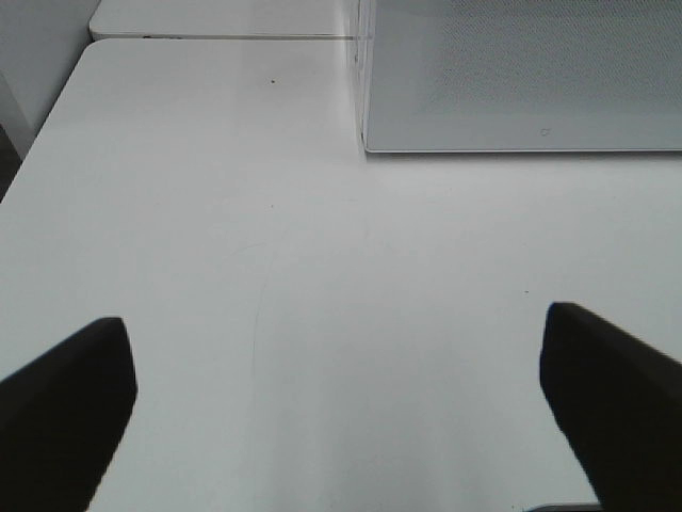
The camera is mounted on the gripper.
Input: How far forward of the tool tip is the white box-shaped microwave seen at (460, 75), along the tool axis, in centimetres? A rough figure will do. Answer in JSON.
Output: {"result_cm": 38}
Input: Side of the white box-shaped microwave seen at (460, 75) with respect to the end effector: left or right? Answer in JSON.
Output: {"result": "right"}
